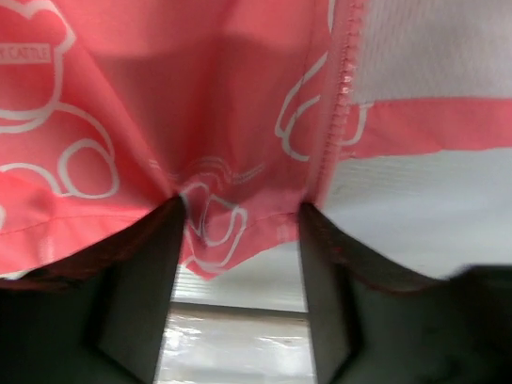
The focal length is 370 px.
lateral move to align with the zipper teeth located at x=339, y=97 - 3 centimetres right.
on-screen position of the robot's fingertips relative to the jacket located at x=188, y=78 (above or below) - Below.
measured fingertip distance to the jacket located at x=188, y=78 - 6 centimetres.
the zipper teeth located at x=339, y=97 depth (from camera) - 11 centimetres.
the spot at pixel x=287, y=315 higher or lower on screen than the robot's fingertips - Lower.
